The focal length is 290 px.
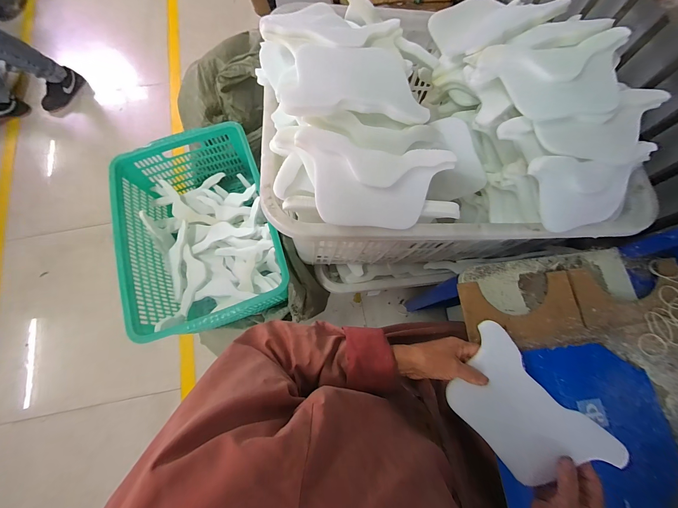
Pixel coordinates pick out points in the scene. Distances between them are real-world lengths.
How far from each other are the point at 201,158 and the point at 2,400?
4.177 feet

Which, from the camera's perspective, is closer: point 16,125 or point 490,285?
point 490,285

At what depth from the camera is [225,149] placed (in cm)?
93.4

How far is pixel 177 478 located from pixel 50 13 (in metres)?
2.547

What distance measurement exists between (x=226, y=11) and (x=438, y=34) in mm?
1564

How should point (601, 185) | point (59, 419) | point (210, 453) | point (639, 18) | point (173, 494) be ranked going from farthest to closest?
point (59, 419) > point (639, 18) > point (601, 185) > point (210, 453) > point (173, 494)

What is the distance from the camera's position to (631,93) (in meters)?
0.483

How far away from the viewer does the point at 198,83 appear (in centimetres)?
92.5

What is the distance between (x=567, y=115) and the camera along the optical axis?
1.629 ft

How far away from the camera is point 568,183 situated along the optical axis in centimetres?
51.0

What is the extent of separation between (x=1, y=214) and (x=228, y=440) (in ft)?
6.015

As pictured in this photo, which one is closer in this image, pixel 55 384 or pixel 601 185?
pixel 601 185

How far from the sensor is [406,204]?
0.488 m

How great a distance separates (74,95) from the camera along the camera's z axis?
1456 millimetres

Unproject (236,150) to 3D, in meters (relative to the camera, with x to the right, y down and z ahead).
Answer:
(-0.336, -0.337, 0.945)

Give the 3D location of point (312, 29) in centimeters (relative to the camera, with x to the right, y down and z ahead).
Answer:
(-4.4, -36.9, 47.5)

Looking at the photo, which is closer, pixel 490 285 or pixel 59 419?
pixel 490 285

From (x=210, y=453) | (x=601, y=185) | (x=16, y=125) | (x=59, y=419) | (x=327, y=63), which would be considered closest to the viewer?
(x=210, y=453)

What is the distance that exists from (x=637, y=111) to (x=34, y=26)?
2681 millimetres

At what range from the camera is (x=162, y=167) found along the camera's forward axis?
35.72 inches

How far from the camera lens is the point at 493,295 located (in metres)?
0.610

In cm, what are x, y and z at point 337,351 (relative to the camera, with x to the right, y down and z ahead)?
(-0.2, 14.4, 42.7)

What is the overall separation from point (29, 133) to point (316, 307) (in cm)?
176.8
